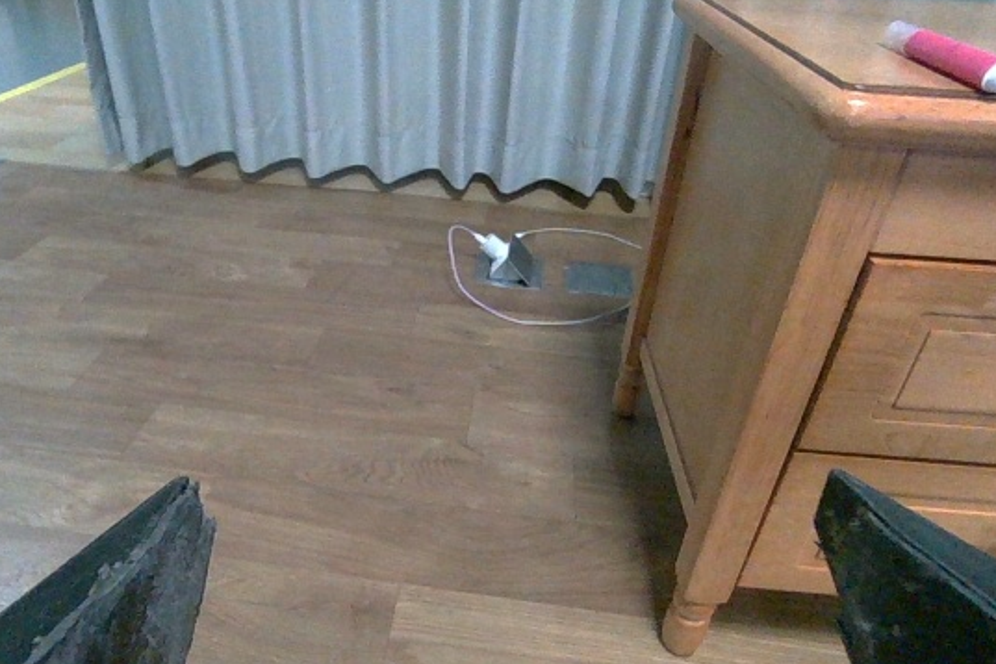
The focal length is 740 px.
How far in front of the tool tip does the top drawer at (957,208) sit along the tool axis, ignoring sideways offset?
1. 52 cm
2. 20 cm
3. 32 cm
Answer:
3
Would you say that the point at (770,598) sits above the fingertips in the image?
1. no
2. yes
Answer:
1
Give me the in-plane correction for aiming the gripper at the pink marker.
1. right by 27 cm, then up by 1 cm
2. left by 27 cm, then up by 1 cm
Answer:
1
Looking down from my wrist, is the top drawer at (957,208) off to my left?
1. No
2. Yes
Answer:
1
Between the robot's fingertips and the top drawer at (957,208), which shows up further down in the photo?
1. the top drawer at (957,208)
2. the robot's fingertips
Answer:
2
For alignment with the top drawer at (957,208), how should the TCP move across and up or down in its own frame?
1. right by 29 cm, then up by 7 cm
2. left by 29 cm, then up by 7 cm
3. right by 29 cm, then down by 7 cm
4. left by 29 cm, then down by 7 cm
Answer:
3
